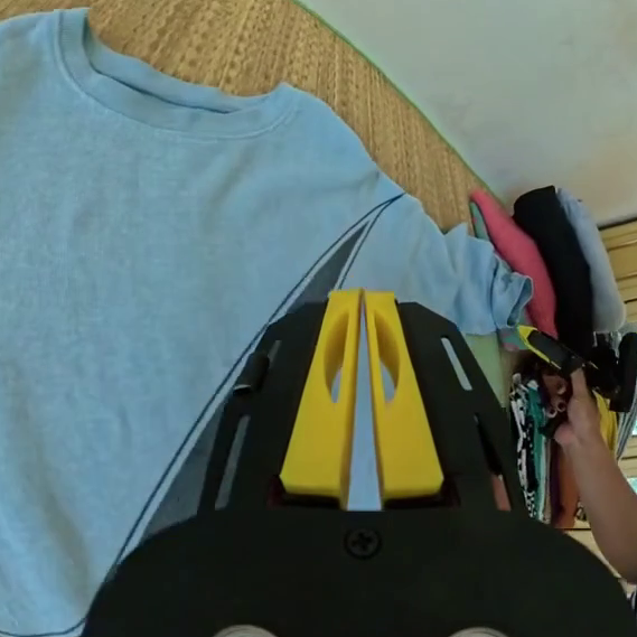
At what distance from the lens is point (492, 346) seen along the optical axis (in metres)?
0.67

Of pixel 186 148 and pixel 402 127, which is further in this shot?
pixel 402 127

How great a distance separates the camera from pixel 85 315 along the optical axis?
17.9 cm

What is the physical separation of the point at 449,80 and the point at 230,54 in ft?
1.52

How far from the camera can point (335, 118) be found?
1.084 feet

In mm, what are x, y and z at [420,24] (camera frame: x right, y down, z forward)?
(153, -493, 365)

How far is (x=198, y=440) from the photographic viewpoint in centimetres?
22.0

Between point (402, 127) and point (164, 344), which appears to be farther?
point (402, 127)

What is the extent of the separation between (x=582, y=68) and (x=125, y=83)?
30.73 inches

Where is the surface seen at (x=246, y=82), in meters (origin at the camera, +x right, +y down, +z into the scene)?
(-0.088, -0.260, 0.289)

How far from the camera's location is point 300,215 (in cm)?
31.7

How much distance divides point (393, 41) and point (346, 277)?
454 mm

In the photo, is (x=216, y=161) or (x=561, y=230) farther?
(x=561, y=230)

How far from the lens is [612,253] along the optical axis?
104.8 centimetres

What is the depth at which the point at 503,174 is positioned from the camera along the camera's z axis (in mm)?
811

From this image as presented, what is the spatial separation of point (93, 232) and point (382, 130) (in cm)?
46.5

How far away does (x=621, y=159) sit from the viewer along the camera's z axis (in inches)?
23.98

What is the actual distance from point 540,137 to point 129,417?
0.99 meters

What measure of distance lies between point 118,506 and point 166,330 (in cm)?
12.9

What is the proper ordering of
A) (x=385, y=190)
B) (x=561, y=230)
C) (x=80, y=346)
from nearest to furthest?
(x=80, y=346)
(x=385, y=190)
(x=561, y=230)

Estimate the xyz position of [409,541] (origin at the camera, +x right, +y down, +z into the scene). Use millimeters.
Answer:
(15, 41, 47)

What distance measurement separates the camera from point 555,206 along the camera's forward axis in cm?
58.9

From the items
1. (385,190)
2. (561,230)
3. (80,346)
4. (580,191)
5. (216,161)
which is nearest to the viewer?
(80,346)
